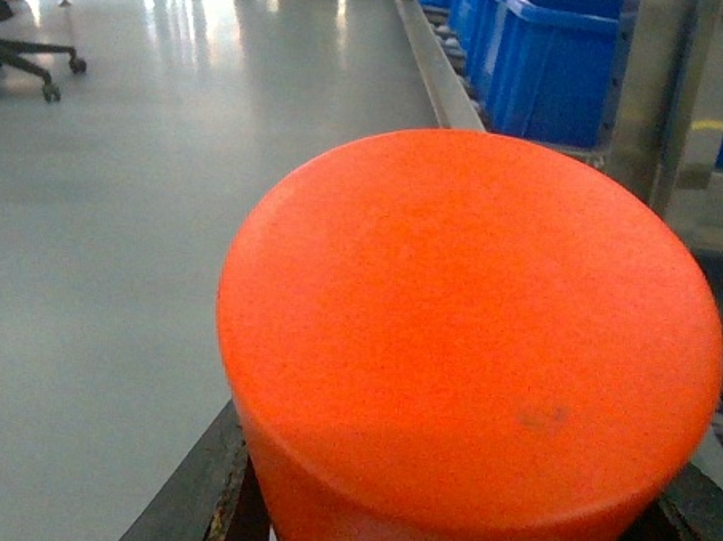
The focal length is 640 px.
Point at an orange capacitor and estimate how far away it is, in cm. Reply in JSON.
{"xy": [470, 391], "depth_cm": 5.9}
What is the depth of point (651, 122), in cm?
70.7
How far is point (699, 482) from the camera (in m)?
0.074
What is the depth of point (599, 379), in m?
0.061
